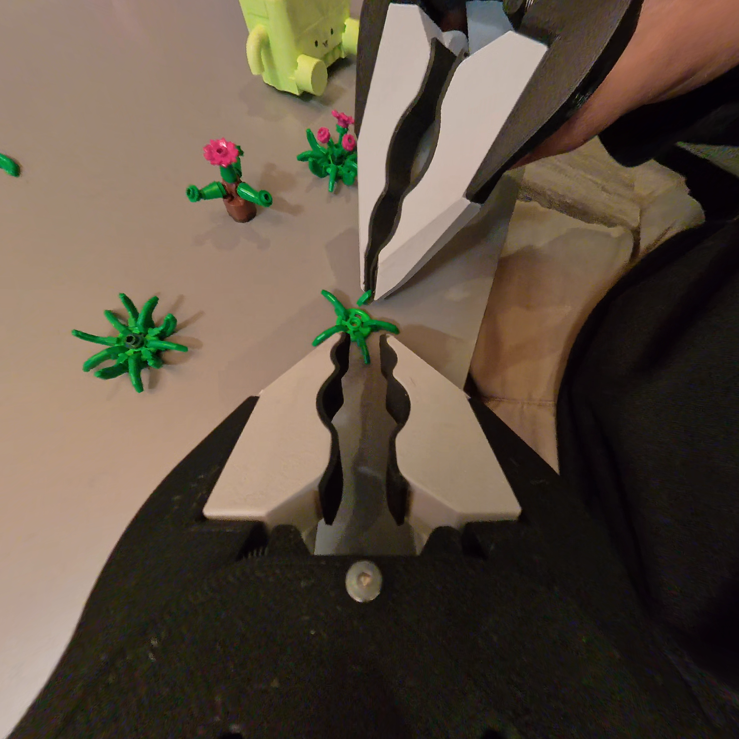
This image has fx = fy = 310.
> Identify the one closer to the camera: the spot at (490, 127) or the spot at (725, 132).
The spot at (490, 127).
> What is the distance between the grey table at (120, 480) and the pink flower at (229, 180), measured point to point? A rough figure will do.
0.15m.
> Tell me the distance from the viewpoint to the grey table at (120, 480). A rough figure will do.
0.14m.
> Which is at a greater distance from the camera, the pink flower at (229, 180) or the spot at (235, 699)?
The pink flower at (229, 180).
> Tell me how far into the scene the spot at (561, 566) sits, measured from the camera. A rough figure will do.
0.06m.
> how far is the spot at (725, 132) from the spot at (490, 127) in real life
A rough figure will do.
0.15m.
